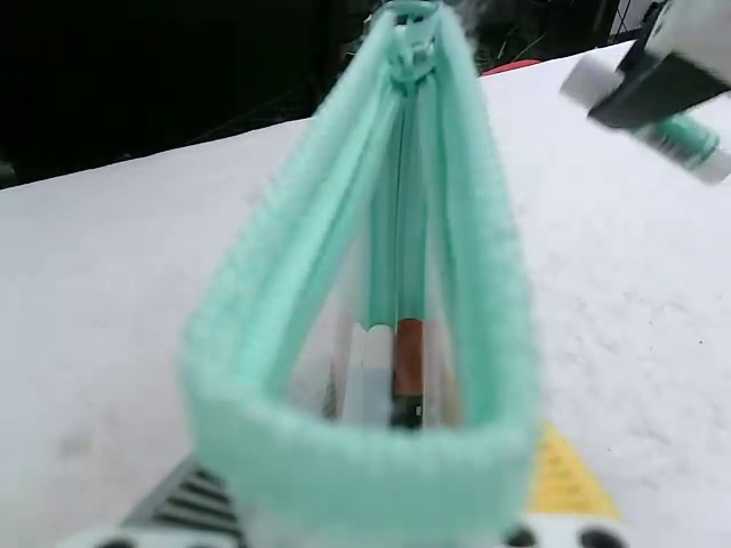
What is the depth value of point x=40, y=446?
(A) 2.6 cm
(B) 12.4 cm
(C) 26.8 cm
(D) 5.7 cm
C
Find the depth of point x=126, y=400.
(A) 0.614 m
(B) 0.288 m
B
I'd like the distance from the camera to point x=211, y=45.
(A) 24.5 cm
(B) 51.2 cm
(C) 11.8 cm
B
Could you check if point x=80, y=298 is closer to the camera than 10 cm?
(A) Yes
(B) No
B
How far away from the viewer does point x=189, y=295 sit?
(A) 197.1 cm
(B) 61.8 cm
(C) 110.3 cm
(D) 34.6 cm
D
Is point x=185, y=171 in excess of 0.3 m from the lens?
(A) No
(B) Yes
B
